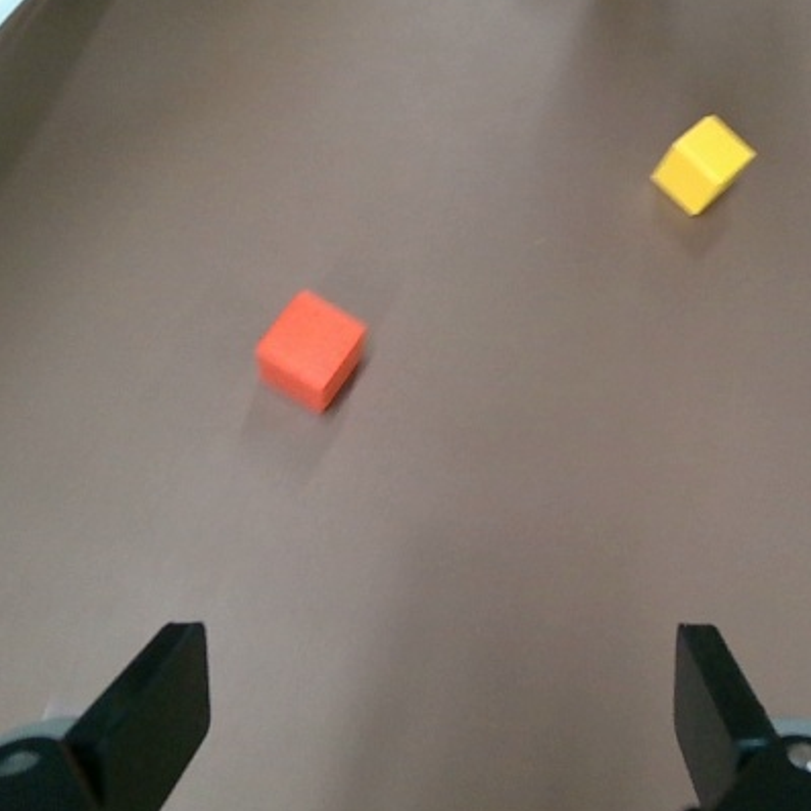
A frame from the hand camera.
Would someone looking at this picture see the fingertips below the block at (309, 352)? Yes.
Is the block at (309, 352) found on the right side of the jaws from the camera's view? No.
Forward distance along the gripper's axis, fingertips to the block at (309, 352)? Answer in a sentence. Only counting the approach direction, the block at (309, 352) is forward of the fingertip plane by 33.5 cm.
